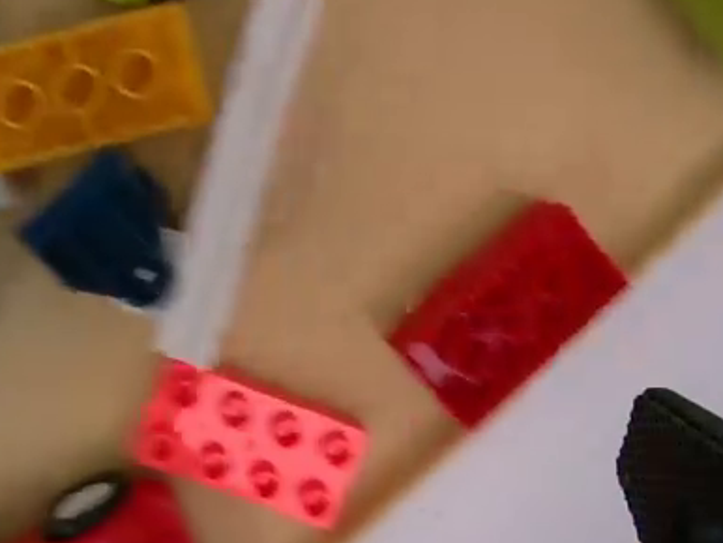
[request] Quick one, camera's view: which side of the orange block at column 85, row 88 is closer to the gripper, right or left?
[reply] right
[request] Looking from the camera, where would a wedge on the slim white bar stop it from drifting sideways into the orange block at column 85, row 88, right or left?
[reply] left
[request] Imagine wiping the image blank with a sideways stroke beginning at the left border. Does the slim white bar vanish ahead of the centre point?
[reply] yes
